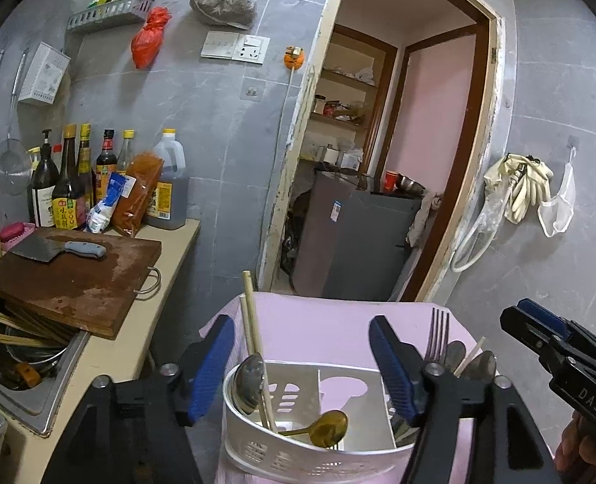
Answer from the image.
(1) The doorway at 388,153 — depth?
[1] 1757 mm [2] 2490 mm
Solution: [1] 1757 mm
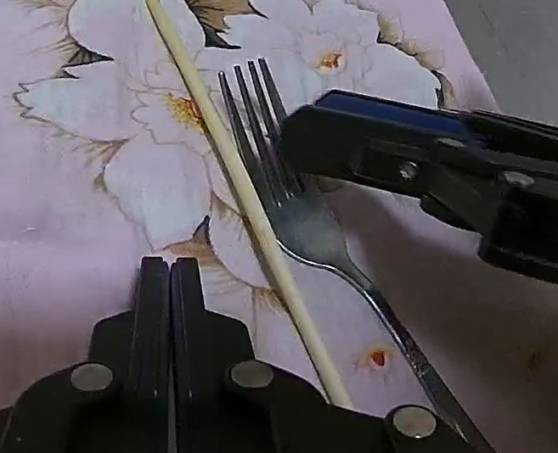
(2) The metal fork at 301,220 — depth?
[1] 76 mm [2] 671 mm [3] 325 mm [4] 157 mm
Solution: [4] 157 mm
